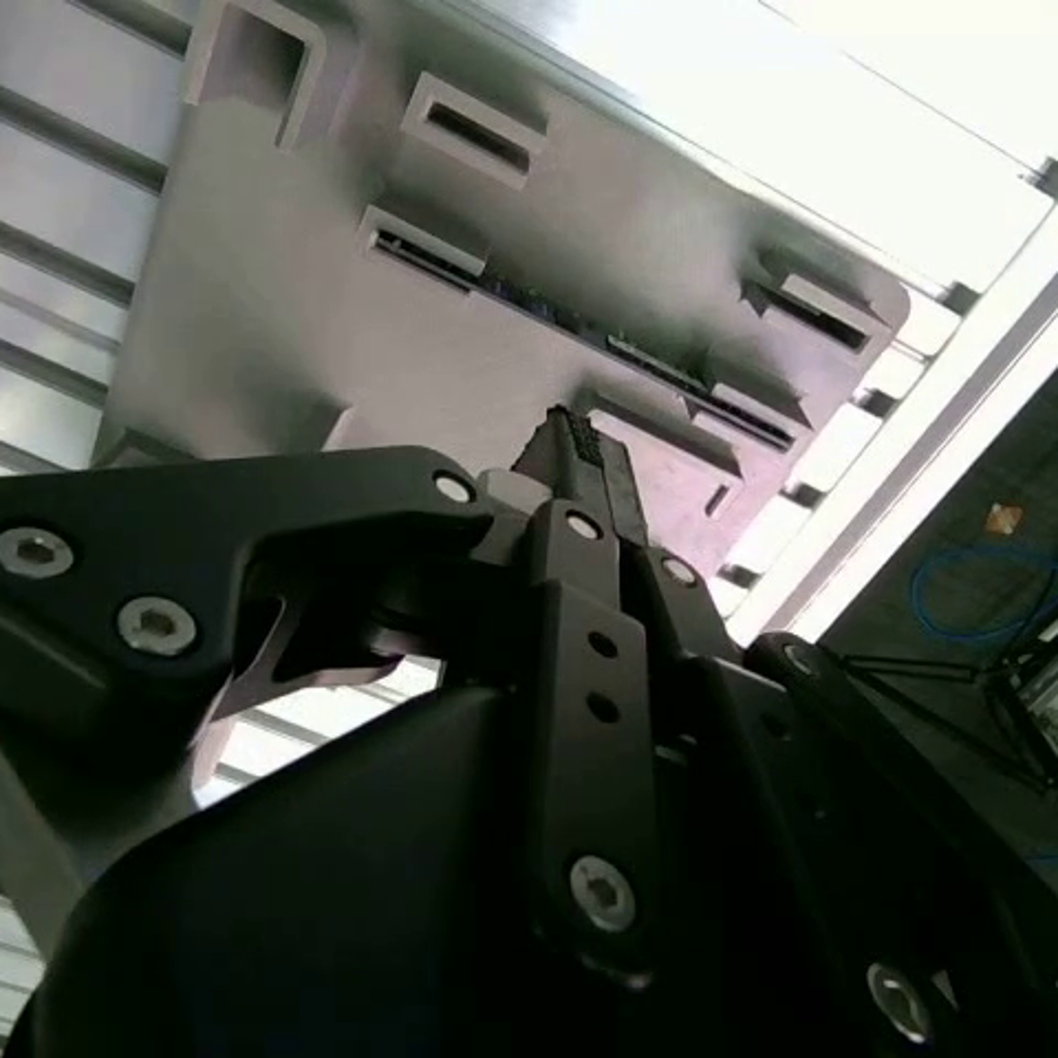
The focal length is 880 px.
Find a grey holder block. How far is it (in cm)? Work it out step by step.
Position in the image: (274, 56)
Edges: (190, 42), (346, 88)
Size in pixels = √((346 - 190)² + (88 - 42)²) = 163 px
Physical size ≈ 4.1 cm
Depth = focal length × physical size / size in pixels = 880 × 4.1 / 163 = 22.1 cm
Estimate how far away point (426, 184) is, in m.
0.25
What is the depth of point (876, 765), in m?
0.10
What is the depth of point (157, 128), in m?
0.25
